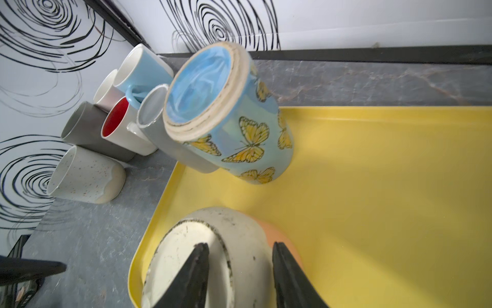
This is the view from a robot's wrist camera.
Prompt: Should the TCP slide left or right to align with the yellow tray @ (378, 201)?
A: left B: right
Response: B: right

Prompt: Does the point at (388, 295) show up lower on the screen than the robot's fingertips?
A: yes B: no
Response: A: yes

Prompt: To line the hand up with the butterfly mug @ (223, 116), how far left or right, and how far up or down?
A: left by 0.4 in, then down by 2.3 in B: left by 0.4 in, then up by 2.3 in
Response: B: left by 0.4 in, then up by 2.3 in

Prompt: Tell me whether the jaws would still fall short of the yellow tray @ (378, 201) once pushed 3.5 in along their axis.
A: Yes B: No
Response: B: No

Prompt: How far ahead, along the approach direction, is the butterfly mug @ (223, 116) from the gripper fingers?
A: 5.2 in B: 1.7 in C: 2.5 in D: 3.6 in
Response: B: 1.7 in

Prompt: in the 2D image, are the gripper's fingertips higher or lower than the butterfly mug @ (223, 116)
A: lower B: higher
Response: A: lower

